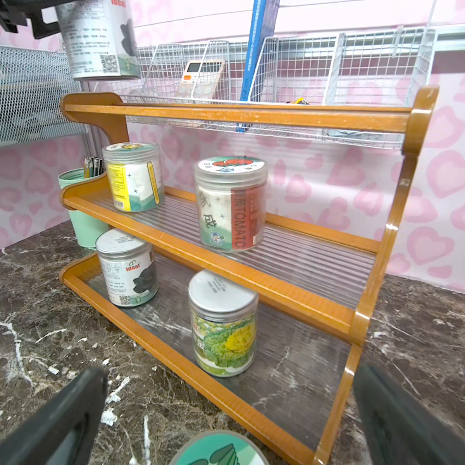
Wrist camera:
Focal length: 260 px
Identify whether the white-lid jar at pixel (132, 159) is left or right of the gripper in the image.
Left
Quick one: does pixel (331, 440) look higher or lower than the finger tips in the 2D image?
Lower
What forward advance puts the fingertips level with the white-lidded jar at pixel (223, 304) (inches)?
6.4 in
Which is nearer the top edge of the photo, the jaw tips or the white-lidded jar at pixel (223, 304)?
The white-lidded jar at pixel (223, 304)
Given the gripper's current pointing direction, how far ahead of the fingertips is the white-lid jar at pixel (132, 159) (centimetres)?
31.9 cm
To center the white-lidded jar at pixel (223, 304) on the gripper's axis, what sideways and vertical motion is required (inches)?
Left 0.2 in; down 4.2 in
